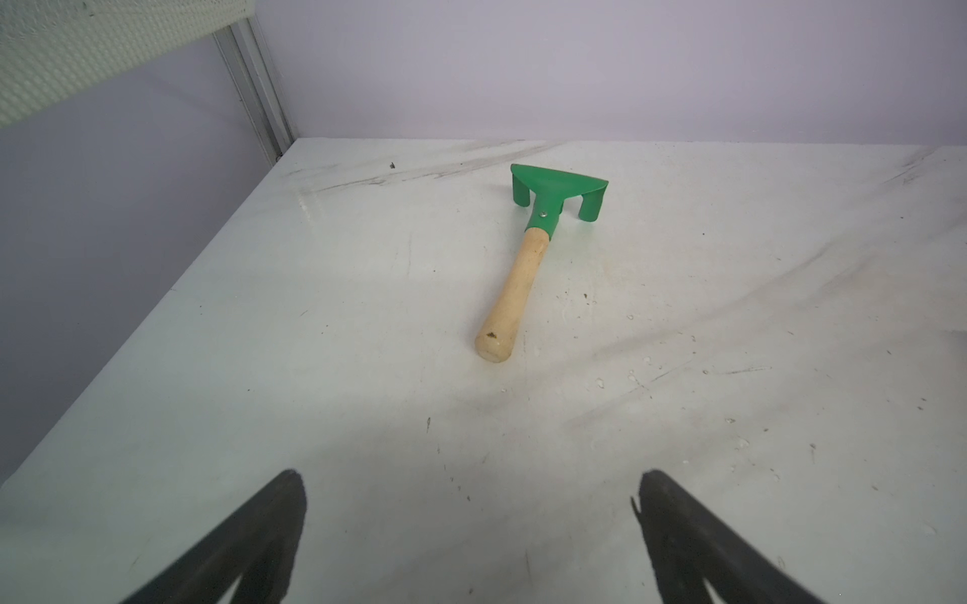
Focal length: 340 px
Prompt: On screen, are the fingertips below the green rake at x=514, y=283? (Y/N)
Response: Y.

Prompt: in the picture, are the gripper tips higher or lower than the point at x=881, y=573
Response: Higher.

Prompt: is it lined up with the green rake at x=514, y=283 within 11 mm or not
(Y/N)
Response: N.

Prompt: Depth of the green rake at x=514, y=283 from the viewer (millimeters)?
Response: 206

